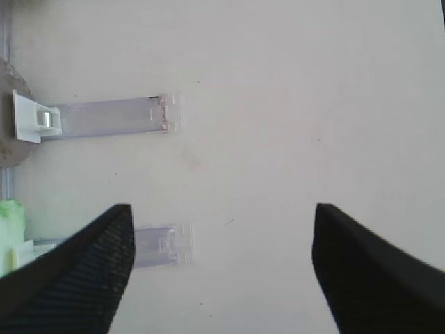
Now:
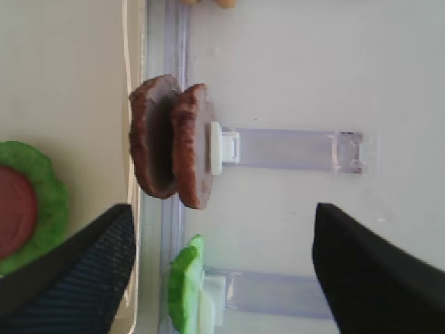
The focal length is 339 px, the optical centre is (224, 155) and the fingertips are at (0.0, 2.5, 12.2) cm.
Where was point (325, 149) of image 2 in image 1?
[137, 114]
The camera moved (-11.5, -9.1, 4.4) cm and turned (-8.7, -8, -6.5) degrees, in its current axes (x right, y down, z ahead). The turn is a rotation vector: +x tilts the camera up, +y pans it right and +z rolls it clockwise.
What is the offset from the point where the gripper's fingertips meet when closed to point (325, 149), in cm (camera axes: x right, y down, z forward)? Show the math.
Match in image 1: (137, 114)
Lens distortion: small
Corrected for the turn = (137, 114) rotated by (8.7, 8, 6.5) degrees = (192, 55)
Shift in x = 192 - 325 = -133 px
Pixels from centre = 192 - 224 = -32 px
Depth = (focal length * move right - pixels from centre * move ahead) / shift = (339 * (-11.5) - (-32) * 4.4) / (-133) = (-3898.5 - (-140.8)) / (-133) = -3757.7 / (-133) = 28.3 cm
Right of the camera = (x - centre x) * depth / focal length = (325 - 224) * 28.3 / 339 = 8.4 cm
Down from the camera = (y - centre y) * depth / focal length = (149 - 155) * 28.3 / 339 = -0.5 cm
From the fingertips = (right, down, depth) - fingertips = (8.4, -0.5, 28.3) - (0.0, 2.5, 12.2) = (8.4, -3.0, 16.1) cm
Would the fingertips close on that exact spot? no
